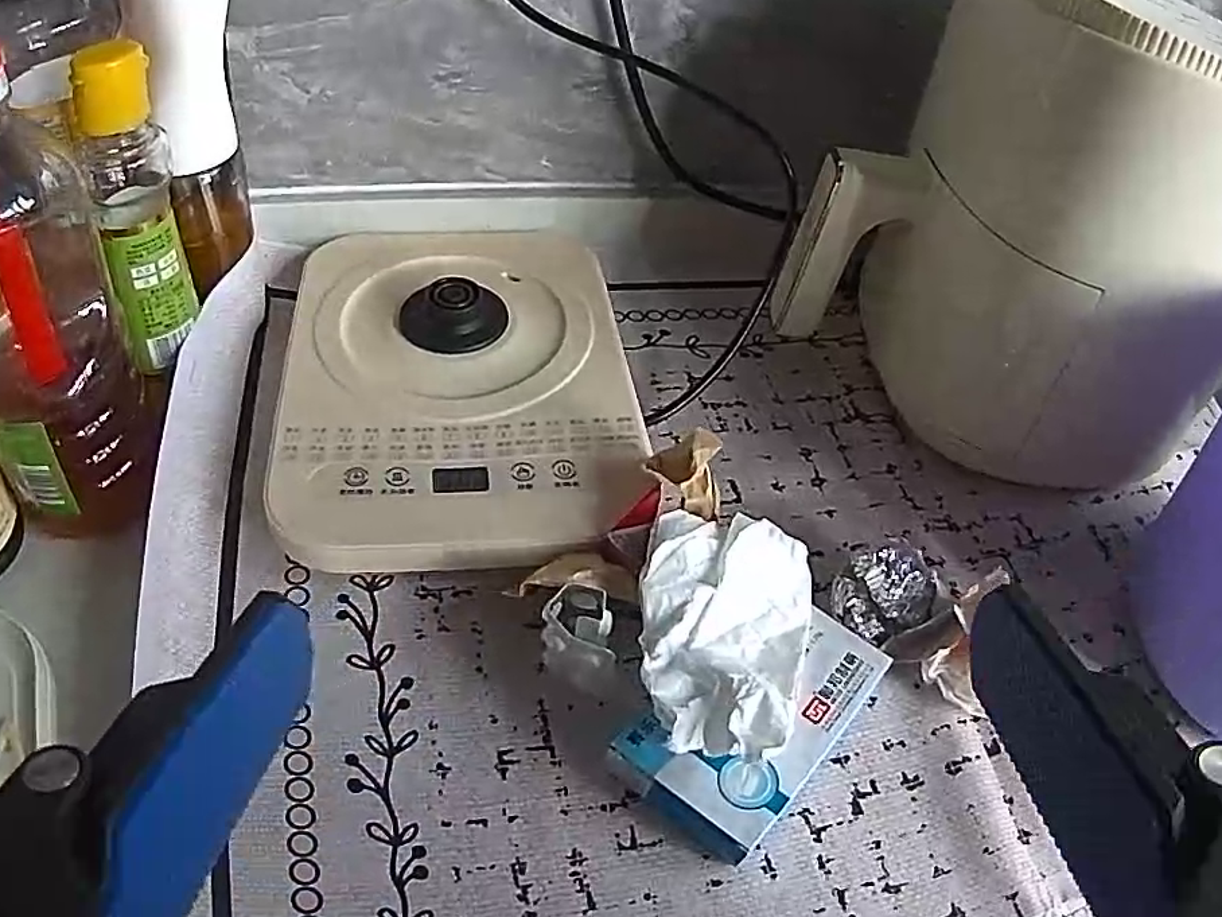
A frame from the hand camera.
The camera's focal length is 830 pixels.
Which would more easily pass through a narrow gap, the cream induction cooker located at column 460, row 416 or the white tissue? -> The white tissue.
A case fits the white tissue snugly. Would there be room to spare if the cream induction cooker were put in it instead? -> No.
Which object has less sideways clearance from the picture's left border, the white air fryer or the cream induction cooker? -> The cream induction cooker.
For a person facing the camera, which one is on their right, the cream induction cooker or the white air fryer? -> The cream induction cooker.
